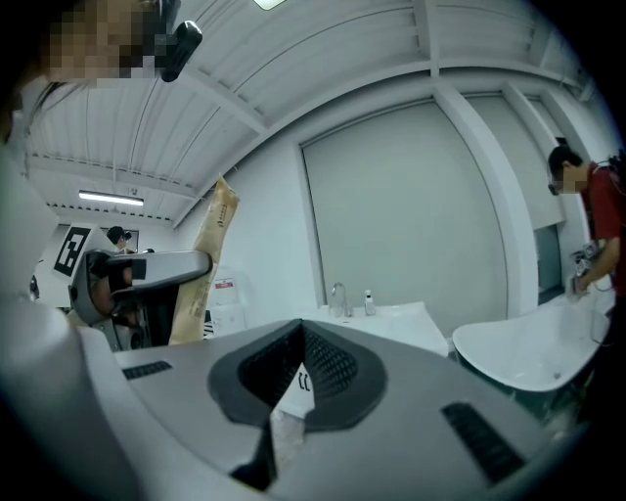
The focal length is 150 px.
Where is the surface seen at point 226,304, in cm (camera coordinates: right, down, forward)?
(-92.9, 61.5, 142.5)

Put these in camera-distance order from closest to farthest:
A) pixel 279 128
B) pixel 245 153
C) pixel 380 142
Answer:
pixel 380 142
pixel 279 128
pixel 245 153

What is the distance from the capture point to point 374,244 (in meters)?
1.09

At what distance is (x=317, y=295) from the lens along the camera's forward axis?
1160 millimetres

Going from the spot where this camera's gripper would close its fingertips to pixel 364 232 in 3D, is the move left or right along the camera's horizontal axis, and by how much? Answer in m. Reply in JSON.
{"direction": "right", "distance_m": 0.424}

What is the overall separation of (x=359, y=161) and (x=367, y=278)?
1.00 m

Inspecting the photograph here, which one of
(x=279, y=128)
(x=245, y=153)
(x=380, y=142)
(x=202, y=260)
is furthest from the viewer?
(x=245, y=153)

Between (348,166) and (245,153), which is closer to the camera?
(348,166)

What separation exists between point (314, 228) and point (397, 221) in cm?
69.6

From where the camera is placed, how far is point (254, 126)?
119.9 cm

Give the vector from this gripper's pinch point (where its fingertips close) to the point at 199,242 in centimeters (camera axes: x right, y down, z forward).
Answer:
(-11.5, -6.0, 3.1)

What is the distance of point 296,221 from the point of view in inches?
49.57

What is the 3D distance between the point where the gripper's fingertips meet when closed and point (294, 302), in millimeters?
1202

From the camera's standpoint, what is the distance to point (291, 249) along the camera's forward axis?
1267 mm

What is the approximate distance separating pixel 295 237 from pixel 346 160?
0.84 metres

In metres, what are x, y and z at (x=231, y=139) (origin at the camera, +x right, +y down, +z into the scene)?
(-0.978, -1.327, 1.428)

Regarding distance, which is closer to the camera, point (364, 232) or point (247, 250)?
point (364, 232)

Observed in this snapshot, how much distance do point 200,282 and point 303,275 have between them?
3.579 ft

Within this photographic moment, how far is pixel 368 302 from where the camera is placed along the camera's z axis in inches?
34.24

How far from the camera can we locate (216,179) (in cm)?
186.5

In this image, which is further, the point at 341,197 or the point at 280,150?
the point at 280,150

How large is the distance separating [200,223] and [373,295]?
9.671 feet

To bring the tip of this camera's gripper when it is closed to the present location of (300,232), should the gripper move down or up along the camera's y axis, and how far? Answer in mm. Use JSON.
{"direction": "up", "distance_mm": 188}

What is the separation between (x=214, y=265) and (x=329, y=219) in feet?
3.93

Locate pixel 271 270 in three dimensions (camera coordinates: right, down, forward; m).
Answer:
(-0.384, 0.211, 1.370)

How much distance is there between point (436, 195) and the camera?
0.87 m

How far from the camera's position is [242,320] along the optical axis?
1.48 metres
